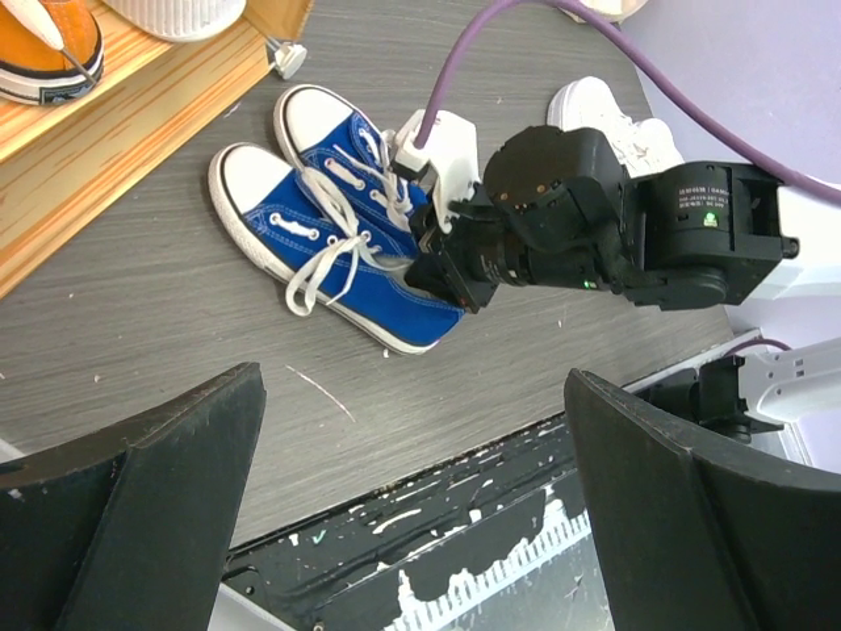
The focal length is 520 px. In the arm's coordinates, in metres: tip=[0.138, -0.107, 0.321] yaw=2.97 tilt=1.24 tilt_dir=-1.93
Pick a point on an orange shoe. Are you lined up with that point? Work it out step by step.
Orange shoe: pixel (40, 75)
Going straight down, the gripper lands at: (231, 441)
Offset right in the image ≈ -0.135 m
Offset up in the image ≈ 0.152 m
Image right, in the arm's axes = (cos(yaw), sin(yaw)) = (cos(2.97), sin(2.97)) = (-0.985, 0.171)
Image up, in the arm's axes = (-sin(yaw), cos(yaw)) = (-0.171, -0.985)
Move = offset right × image right + offset up × image up = -0.135 × (-0.985, 0.171) + 0.152 × (-0.171, -0.985) = (0.107, -0.173) m
Target = tip + move = (0.138, -0.107) + (0.107, -0.173) = (0.245, -0.280) m
Length of the move = √(0.107² + (-0.173)²) = 0.203 m
Lined up (within 0.02 m)? 0.203 ≥ 0.02, so no
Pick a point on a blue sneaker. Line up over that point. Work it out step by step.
Blue sneaker: pixel (325, 134)
Going straight down, the gripper lands at: (231, 441)
Offset right in the image ≈ 0.045 m
Offset up in the image ≈ 0.279 m
Image right, in the arm's axes = (cos(yaw), sin(yaw)) = (cos(2.97), sin(2.97)) = (-0.985, 0.171)
Image up, in the arm's axes = (-sin(yaw), cos(yaw)) = (-0.171, -0.985)
Move = offset right × image right + offset up × image up = 0.045 × (-0.985, 0.171) + 0.279 × (-0.171, -0.985) = (-0.092, -0.267) m
Target = tip + move = (0.138, -0.107) + (-0.092, -0.267) = (0.046, -0.374) m
Length of the move = √((-0.092)² + (-0.267)²) = 0.282 m
Lined up before the move (within 0.02 m)? 0.282 ≥ 0.02, so no
